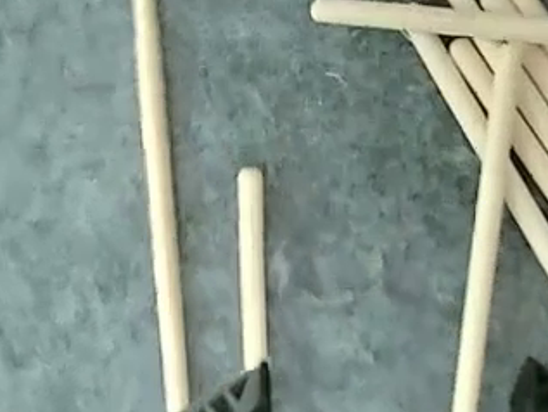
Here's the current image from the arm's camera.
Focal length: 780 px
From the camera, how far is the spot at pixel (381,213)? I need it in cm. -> 18.4 cm.
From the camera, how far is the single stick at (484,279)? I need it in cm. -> 17.5 cm.
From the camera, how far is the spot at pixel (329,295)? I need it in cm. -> 18.7 cm.
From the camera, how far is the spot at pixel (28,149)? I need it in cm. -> 20.3 cm.
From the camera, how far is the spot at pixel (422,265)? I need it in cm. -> 18.2 cm.
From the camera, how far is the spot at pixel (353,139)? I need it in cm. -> 18.5 cm.
